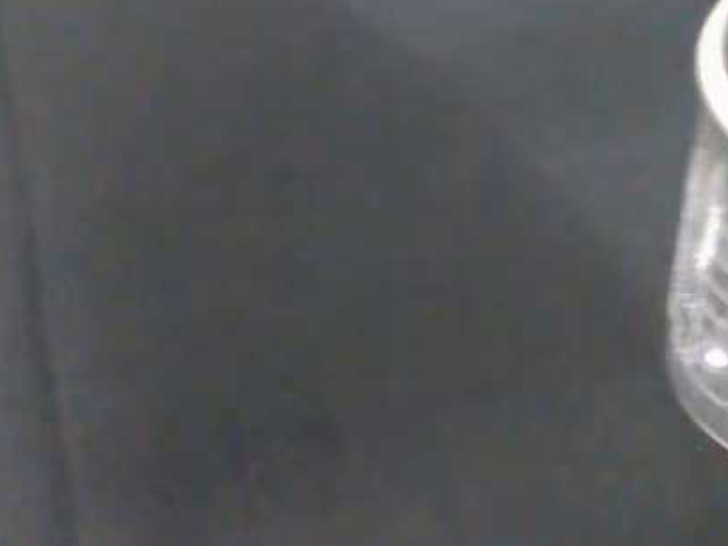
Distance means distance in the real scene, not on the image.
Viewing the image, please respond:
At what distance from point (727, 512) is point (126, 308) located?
0.537ft

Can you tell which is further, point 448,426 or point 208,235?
point 208,235

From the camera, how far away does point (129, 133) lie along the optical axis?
13.46 inches

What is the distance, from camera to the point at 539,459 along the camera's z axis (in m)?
0.269

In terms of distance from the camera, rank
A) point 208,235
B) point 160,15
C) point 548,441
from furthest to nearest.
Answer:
1. point 160,15
2. point 208,235
3. point 548,441

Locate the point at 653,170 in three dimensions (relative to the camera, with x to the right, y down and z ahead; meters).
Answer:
(0.082, -0.029, 0.316)

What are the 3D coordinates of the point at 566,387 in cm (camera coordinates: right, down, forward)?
(5.1, 2.9, 27.9)

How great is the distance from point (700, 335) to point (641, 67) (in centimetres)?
11.5

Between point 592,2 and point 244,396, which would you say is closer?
point 244,396

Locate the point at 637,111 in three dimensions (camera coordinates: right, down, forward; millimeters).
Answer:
(81, -48, 329)

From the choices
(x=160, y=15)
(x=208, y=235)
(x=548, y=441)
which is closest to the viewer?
(x=548, y=441)

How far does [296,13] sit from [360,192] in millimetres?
81

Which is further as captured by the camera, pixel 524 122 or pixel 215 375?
pixel 524 122

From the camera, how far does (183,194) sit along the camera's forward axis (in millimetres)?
326

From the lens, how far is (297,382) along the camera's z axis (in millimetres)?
286

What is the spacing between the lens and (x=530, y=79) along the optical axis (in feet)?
1.116

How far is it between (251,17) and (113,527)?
18.1cm

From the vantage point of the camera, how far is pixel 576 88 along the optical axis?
1.105 feet

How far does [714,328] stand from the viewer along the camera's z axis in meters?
0.247

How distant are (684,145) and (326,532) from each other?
0.501 ft

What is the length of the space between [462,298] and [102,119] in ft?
0.436

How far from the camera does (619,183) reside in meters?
0.315

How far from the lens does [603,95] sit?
13.15 inches
